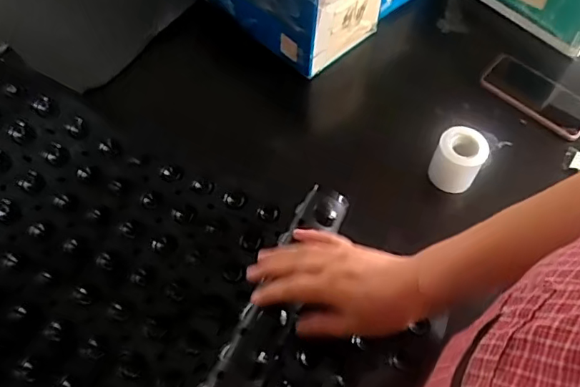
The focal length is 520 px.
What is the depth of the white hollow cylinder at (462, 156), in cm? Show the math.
Endpoints: (474, 129), (442, 192)
Physical size ≈ 9.2 cm
Size in pixels = √((474 - 442)² + (192 - 129)²) = 71 px
Depth = focal length · physical size / size in pixels = 520 · 9.2 / 71 = 67.4 cm
